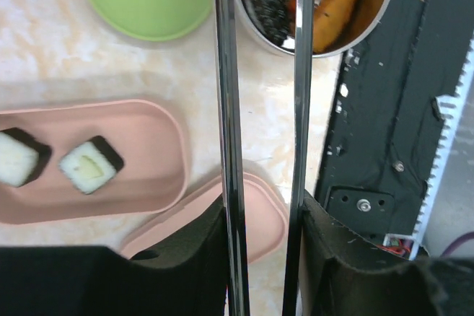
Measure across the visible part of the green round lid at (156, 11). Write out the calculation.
Physical size ~ 9.2 cm
Endpoints: (97, 11), (209, 11)
Size in the image = 209 - 97 = 112 px
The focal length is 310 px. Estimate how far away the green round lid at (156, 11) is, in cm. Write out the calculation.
Depth = focal length * physical size / size in the image = 310 * 9.2 / 112 = 25.5 cm
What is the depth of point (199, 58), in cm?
28.6
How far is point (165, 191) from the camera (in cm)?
31.4
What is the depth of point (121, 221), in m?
0.32
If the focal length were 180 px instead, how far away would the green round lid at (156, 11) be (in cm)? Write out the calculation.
Depth = focal length * physical size / size in the image = 180 * 9.2 / 112 = 14.8 cm
